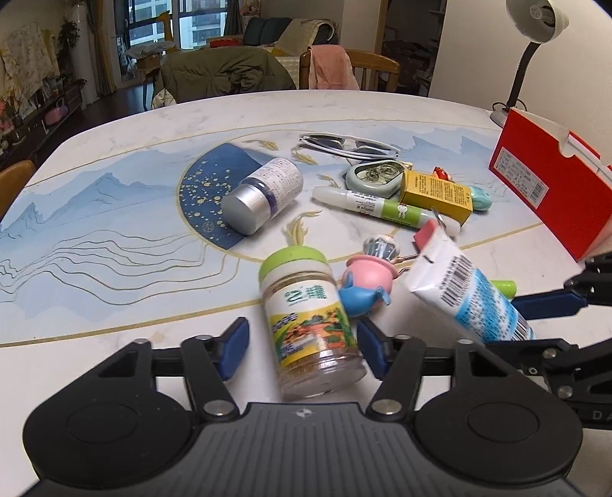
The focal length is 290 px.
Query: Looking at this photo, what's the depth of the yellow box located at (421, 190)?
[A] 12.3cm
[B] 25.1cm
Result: B
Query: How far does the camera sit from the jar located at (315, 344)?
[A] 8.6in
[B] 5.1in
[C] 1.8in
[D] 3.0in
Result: B
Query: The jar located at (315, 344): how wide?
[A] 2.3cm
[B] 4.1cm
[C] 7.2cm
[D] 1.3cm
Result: B
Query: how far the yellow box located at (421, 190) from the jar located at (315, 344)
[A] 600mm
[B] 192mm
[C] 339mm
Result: B
